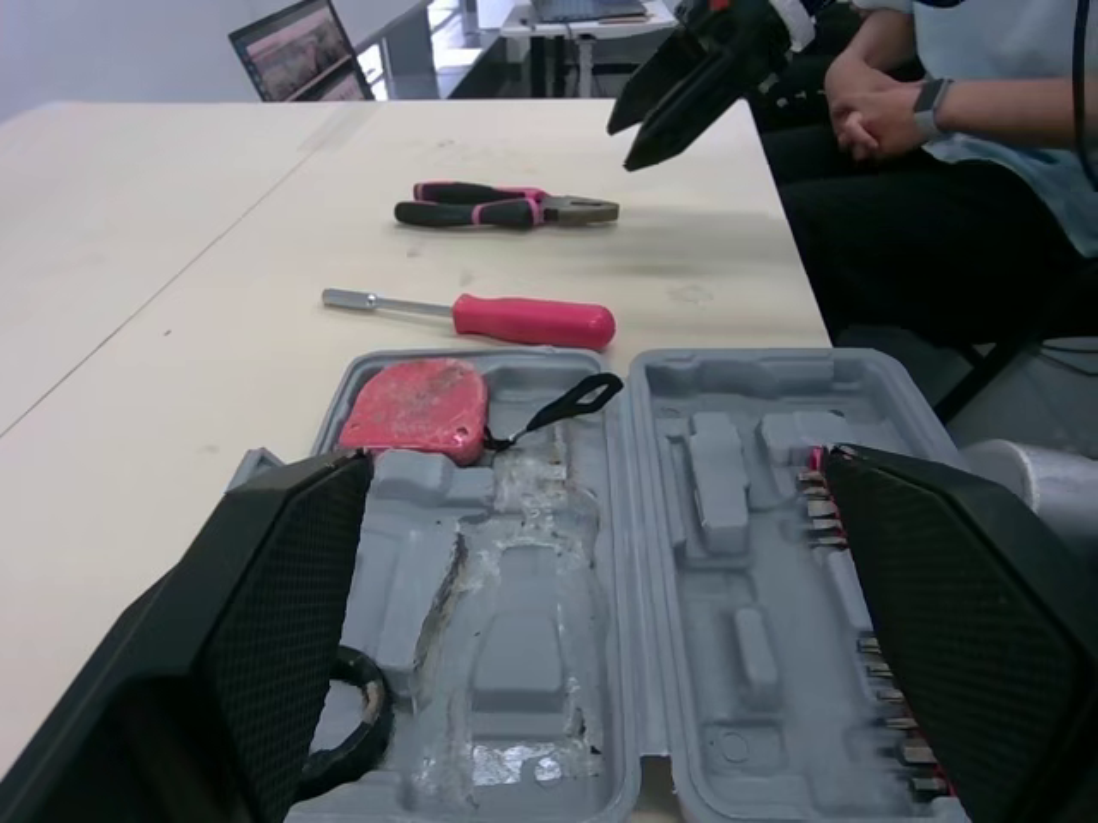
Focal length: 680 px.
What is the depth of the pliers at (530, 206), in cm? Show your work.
Physical size ≈ 15.7 cm
Edge pixels: (397, 204), (618, 208)
Size in the image = √((618 - 397)² + (208 - 204)²) = 221 px
Depth = focal length × physical size / size in the image = 680 × 15.7 / 221 = 48.3 cm
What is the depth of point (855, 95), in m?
0.946
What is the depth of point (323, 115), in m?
0.699
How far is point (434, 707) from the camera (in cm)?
19.7
